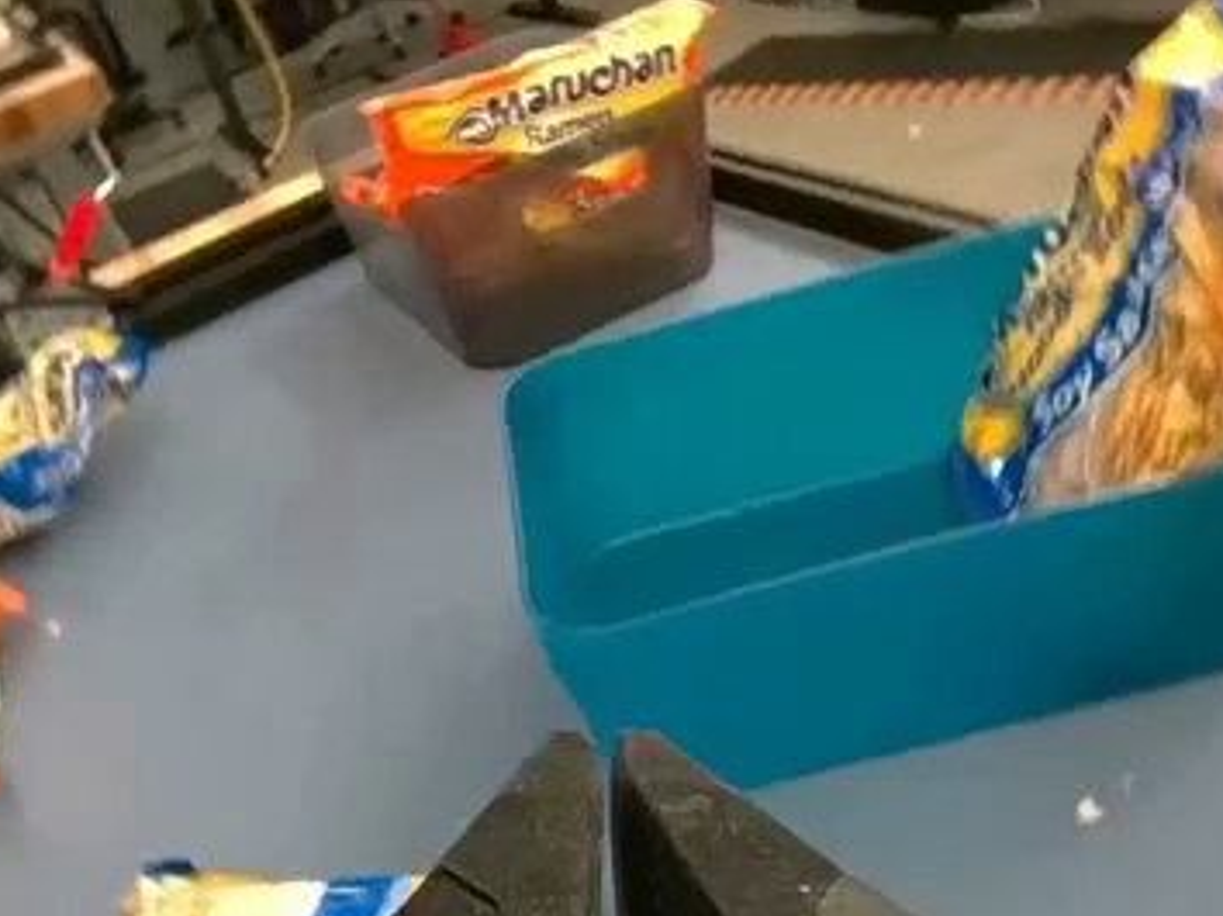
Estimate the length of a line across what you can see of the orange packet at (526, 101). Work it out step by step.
Physical span: about 13.0 cm
Endpoints: (381, 152), (704, 41)
Apparent span = sqrt((704 - 381)^2 + (152 - 41)^2) = 342 px
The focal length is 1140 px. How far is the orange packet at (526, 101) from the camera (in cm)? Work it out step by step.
Distance from the camera = focal length * physical span / apparent span = 1140 * 13.0 / 342 = 43.3 cm
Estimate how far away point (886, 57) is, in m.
2.949
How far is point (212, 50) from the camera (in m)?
3.893
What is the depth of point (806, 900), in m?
0.071
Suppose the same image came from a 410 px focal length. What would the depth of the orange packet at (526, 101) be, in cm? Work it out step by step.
Distance from the camera = focal length * physical span / apparent span = 410 * 13.0 / 342 = 15.6 cm
